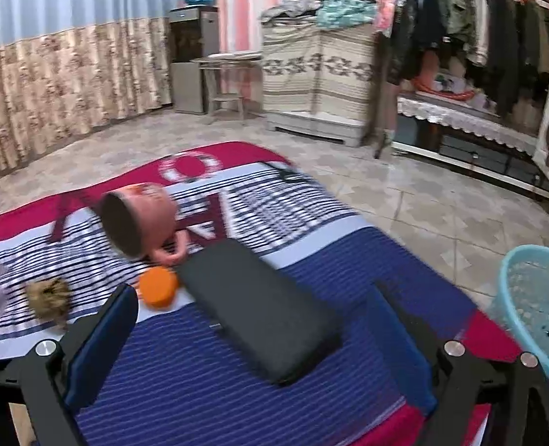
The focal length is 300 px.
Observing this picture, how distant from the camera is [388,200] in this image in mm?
1424

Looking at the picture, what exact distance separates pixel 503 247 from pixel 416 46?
1.207 meters

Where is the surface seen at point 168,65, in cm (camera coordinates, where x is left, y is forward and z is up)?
(100.0, 249.8, 151.3)

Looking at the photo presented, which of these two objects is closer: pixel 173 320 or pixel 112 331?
pixel 112 331

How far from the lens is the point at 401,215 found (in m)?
1.315

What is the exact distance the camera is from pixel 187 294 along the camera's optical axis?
0.271 m

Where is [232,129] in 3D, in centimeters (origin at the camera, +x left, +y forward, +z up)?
(31.2, 220.9, 70.5)

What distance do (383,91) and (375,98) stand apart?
0.111m

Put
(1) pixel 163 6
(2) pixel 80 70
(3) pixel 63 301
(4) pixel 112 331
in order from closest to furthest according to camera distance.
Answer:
(4) pixel 112 331, (3) pixel 63 301, (2) pixel 80 70, (1) pixel 163 6

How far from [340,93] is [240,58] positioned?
81.7 centimetres

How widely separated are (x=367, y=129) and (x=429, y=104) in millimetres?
487

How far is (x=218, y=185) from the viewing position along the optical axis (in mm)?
408

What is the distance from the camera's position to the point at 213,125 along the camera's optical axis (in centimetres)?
230.5

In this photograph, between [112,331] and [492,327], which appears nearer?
[112,331]

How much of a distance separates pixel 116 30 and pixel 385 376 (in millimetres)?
2819

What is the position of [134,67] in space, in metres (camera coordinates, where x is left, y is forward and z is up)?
(1.240, 2.242, 1.392)

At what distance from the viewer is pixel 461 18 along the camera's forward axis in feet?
3.768

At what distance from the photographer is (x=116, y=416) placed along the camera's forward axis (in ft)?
0.546

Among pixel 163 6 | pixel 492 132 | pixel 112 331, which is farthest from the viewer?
pixel 163 6

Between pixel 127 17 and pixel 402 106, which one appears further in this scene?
pixel 127 17

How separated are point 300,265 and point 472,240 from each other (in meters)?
1.231

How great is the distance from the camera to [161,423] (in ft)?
0.557

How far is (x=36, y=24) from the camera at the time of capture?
51.32 inches
